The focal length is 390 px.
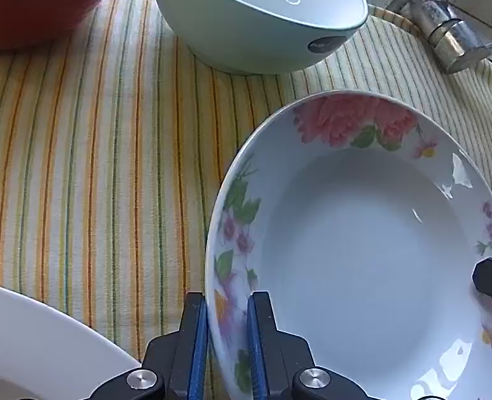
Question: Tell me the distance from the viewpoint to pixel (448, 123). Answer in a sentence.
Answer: The camera is 26.0 cm from pixel (448, 123).

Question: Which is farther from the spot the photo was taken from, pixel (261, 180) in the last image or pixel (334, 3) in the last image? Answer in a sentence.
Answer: Pixel (334, 3) in the last image lies farther out.

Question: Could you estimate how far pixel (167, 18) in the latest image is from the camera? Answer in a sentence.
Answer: Pixel (167, 18) in the latest image sits about 16.6 cm away.

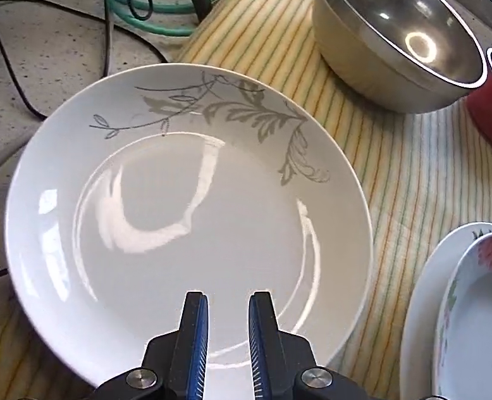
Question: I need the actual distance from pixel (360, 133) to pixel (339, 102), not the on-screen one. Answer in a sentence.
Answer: It's about 2.8 cm.

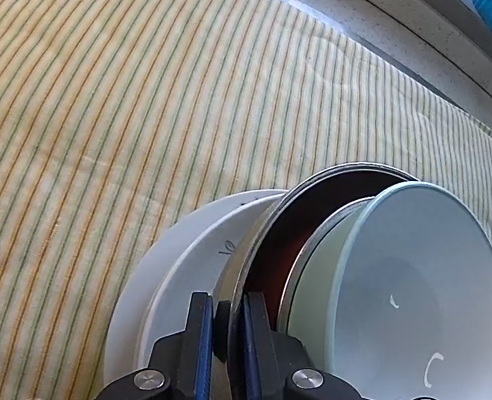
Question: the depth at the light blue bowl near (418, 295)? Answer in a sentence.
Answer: Its depth is about 14.4 cm.

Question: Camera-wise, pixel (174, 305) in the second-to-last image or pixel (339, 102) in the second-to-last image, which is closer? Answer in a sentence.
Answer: That's pixel (174, 305) in the second-to-last image.

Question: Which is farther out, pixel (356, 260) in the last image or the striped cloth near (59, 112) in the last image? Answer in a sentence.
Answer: The more distant is the striped cloth near (59, 112) in the last image.

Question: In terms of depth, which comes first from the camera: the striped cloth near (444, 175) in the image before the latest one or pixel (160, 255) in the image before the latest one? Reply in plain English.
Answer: Pixel (160, 255) in the image before the latest one, by the look of it.

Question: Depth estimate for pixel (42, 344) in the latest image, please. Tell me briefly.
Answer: Somewhere near 17.0 cm.

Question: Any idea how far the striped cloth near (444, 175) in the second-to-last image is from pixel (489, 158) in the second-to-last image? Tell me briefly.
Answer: Roughly 8.6 cm.

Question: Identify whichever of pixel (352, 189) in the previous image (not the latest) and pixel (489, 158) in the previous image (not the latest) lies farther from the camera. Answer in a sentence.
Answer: Pixel (489, 158) in the previous image (not the latest) is more distant.

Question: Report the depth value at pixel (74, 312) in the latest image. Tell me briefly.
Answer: Roughly 18.2 cm.

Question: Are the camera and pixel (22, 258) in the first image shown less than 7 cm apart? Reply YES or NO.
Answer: NO

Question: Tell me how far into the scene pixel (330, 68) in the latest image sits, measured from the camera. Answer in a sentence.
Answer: The depth is 32.5 cm.

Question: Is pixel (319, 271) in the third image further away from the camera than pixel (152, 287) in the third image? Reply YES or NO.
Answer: NO

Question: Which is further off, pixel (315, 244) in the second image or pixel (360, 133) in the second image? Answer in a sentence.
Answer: Pixel (360, 133) in the second image, it's more distant.

